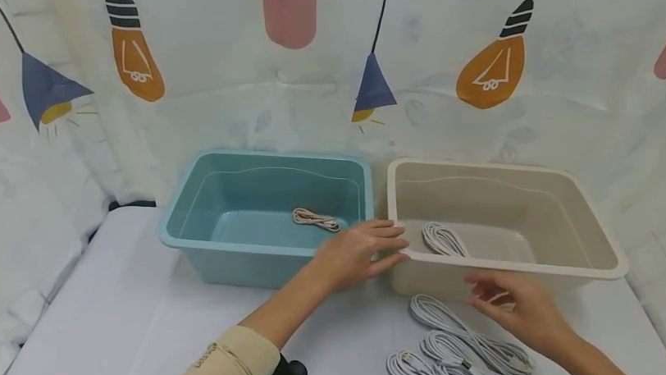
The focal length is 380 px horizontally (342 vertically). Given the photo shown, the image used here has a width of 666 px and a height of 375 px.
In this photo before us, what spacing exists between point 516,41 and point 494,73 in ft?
0.169

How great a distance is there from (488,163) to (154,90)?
1.932ft

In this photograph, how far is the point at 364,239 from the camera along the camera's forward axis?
49.4 centimetres

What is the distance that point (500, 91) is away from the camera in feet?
1.910

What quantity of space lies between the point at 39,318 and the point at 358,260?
547 mm

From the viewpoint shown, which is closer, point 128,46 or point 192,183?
point 128,46

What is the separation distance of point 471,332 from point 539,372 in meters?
0.105

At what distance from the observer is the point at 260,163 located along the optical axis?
2.264 feet

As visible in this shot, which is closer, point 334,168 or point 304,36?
point 304,36

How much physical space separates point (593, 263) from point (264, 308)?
505 millimetres

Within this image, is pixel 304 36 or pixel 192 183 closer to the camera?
pixel 304 36

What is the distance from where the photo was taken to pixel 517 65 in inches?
21.93

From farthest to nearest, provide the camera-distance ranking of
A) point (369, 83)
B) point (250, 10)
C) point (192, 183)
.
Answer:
point (192, 183), point (369, 83), point (250, 10)

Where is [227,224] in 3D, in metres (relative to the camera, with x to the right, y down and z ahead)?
(-0.217, 0.085, 0.770)

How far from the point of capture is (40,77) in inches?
21.12

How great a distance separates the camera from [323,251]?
50.2cm

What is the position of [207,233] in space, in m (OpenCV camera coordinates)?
(-0.248, 0.102, 0.740)

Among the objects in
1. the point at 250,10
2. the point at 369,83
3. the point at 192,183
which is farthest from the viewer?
the point at 192,183

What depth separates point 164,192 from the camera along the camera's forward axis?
75.2 centimetres

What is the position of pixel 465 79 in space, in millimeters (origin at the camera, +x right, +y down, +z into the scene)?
(192, -176, 560)

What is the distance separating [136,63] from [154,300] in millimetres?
439

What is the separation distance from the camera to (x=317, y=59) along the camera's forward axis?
22.48 inches

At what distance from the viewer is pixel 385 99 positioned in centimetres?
59.1
